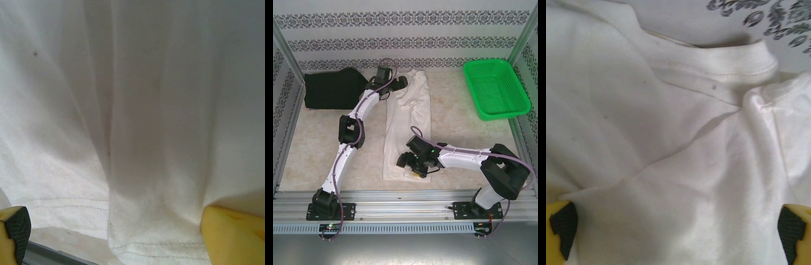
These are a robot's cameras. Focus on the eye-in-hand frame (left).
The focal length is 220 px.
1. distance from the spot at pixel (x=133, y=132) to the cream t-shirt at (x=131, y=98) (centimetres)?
That's roughly 1.4 cm.
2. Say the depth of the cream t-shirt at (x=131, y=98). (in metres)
It's about 0.085 m away.
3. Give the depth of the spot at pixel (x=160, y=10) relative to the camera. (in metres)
Somewhere near 0.066 m.
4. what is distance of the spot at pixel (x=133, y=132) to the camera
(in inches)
3.6 in or so.
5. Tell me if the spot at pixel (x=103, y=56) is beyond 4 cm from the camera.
Yes.
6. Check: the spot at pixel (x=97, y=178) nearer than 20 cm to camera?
Yes.
